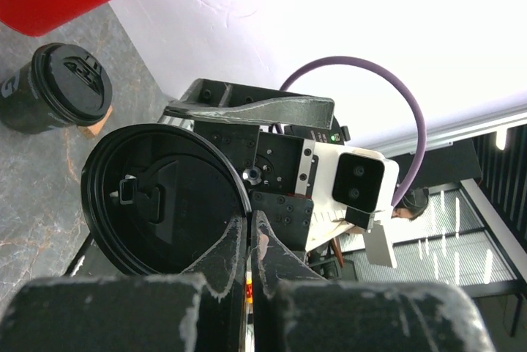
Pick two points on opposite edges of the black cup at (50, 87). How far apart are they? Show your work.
Actual size: about 8.3 cm
Edge pixels: (44, 46), (56, 128)
Size in the image = sqrt((56 - 44)^2 + (128 - 46)^2) = 83 px
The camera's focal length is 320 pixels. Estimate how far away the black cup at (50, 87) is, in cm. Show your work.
Depth = focal length * actual size / size in the image = 320 * 8.3 / 83 = 32.0 cm
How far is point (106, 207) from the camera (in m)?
0.17
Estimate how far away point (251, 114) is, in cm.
19.2
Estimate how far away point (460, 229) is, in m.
4.12
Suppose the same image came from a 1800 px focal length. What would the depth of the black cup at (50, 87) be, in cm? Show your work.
Depth = focal length * actual size / size in the image = 1800 * 8.3 / 83 = 180.0 cm
